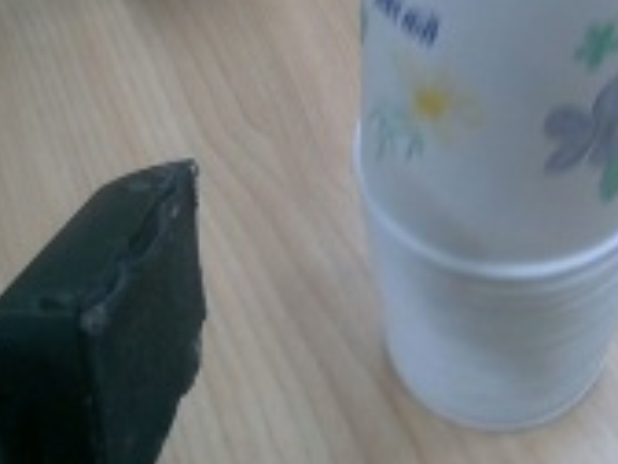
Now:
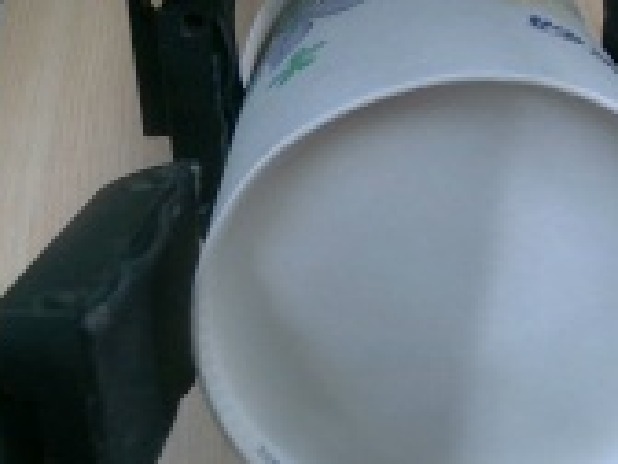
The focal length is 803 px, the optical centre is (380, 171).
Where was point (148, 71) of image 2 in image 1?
moved
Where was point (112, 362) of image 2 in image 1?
on the gripper
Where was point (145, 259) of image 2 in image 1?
on the gripper
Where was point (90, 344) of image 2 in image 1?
on the gripper
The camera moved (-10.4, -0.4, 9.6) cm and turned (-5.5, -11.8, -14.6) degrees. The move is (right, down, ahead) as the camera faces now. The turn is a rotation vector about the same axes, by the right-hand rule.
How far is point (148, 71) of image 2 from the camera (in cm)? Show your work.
Same point in image 1: it moved, so can't triangulate
Estimated depth ≈ 11.6 cm
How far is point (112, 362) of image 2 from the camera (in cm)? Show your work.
Same point in image 1: it moves with the camera, so can't triangulate
Estimated depth ≈ 6.8 cm
